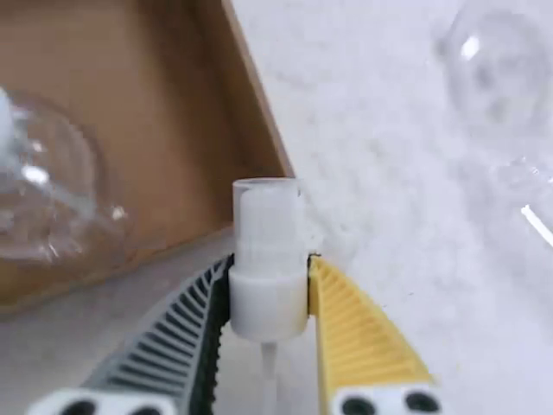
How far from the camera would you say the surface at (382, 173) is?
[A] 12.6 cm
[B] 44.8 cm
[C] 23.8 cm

C

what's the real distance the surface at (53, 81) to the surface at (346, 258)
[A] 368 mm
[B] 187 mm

B

